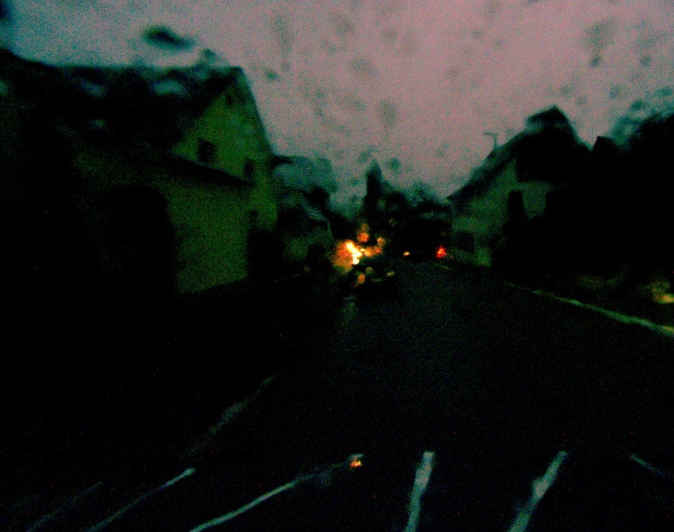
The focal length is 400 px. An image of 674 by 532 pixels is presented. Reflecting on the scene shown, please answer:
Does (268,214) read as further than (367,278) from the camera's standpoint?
Yes

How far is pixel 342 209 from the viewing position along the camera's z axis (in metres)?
43.4

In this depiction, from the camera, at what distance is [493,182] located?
23.5 m

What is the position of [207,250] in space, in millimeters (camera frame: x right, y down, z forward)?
(-3348, -443, 11907)

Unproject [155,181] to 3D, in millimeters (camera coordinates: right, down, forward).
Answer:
(-3689, -1798, 9511)

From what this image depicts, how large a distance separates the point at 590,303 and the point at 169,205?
11.1 meters

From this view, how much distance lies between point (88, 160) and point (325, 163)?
3115 centimetres

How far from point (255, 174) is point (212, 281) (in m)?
8.83

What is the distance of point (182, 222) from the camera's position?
10.6 m

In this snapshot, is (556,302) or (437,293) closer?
(556,302)

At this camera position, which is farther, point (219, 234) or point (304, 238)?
point (304, 238)

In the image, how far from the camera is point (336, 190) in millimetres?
34854

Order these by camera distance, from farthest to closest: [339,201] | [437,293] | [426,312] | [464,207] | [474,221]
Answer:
[339,201], [464,207], [474,221], [437,293], [426,312]

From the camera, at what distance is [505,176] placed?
919 inches

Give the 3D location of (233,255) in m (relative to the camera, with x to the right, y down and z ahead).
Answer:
(-3.06, -0.35, 13.55)

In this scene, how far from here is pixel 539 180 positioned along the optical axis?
75.4 feet

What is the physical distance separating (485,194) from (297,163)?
18005 millimetres

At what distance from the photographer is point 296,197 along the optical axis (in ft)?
85.9

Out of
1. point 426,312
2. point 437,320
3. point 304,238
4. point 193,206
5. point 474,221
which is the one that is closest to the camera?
point 437,320

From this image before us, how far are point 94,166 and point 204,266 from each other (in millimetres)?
4317

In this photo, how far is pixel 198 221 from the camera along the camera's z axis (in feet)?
37.1

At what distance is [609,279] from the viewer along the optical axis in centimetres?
1056

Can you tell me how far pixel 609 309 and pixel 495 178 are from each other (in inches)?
563
